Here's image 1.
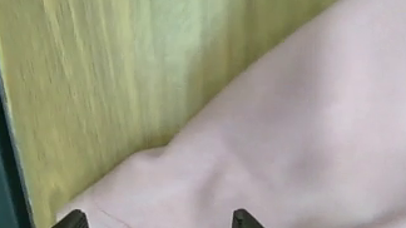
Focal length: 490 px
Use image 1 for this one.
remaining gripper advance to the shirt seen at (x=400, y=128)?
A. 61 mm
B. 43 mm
B

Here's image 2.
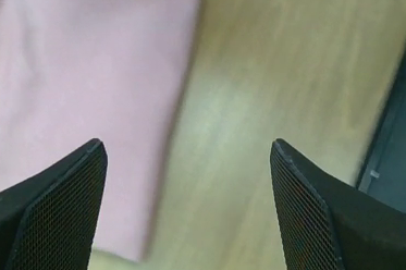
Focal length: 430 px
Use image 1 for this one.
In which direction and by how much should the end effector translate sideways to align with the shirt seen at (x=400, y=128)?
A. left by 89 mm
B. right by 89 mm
B

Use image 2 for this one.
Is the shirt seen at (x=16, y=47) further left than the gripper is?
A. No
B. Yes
B

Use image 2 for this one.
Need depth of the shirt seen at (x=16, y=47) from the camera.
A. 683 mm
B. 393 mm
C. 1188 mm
B

